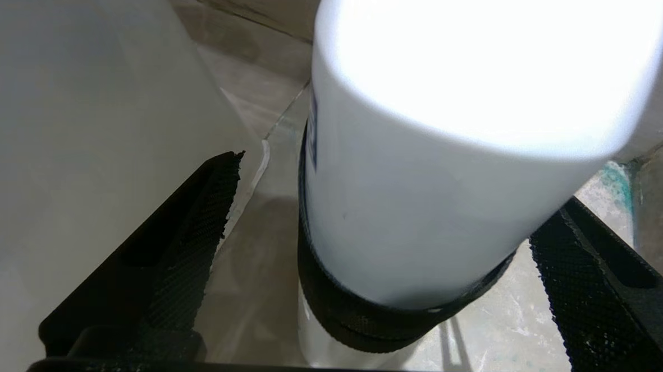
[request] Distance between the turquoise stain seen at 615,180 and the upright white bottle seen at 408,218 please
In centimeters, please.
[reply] 35.6 cm
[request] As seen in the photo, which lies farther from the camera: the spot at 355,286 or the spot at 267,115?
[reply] The spot at 267,115
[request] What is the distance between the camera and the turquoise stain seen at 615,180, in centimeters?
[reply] 32.2 cm
